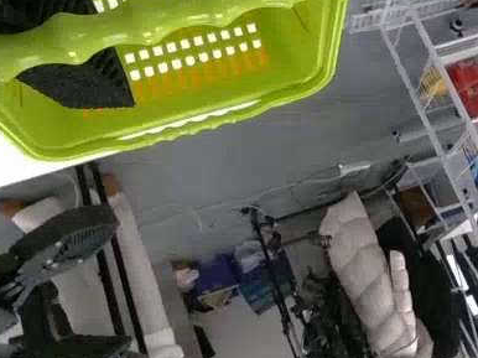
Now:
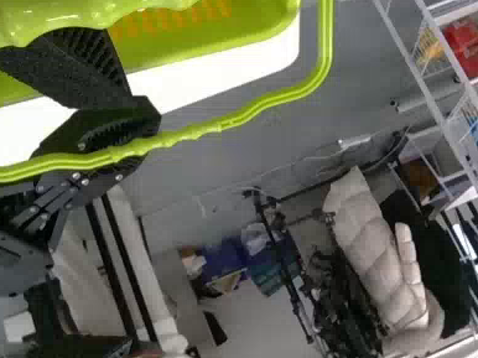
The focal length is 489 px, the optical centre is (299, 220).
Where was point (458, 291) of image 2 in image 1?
[448, 322]
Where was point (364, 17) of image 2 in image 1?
[372, 52]
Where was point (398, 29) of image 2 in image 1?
[404, 63]
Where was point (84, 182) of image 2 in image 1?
moved
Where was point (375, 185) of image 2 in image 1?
[373, 211]
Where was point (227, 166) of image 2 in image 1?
[228, 183]
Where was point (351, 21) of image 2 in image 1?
[359, 52]
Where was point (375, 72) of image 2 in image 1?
[380, 102]
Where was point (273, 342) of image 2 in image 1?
out of view
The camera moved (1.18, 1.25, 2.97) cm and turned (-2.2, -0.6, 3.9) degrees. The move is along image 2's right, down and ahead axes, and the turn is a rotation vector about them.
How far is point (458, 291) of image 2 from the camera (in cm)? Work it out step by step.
Same point in image 1: (448, 322)
Lens distortion: small
Without the rotation = (448, 322) rotated by (2.2, 0.6, -3.9) degrees = (459, 292)
Disparity in x = 459 - 458 = 1 px, too small to triangulate
Depth by eye ~ 325.5 cm
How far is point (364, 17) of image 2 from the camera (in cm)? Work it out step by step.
Same point in image 1: (372, 52)
Lens distortion: small
Without the rotation = (372, 52) rotated by (2.2, 0.6, -3.9) degrees = (366, 26)
Disparity in y = 26 - 17 = 9 px, too small to triangulate
Depth by eye ~ 213.7 cm
